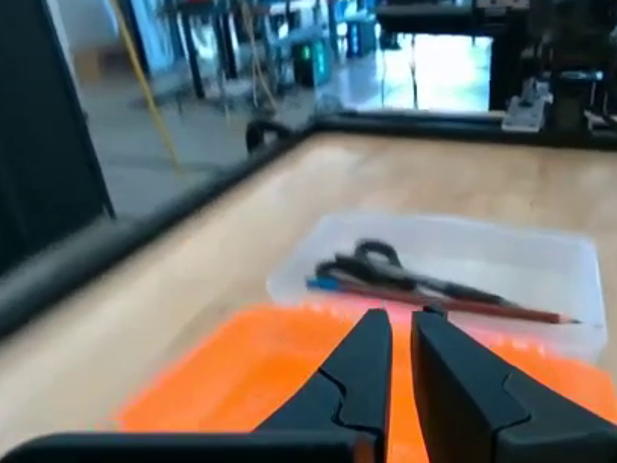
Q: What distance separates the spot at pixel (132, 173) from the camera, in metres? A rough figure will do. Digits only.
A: 2.92
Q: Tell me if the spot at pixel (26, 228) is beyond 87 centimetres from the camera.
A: Yes
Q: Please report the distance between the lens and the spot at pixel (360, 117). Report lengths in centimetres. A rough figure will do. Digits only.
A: 78
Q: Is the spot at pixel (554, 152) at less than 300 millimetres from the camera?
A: No
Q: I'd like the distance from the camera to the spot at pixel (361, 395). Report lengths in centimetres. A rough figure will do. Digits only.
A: 7
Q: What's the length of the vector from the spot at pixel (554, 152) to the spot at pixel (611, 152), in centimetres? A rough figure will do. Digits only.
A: 7
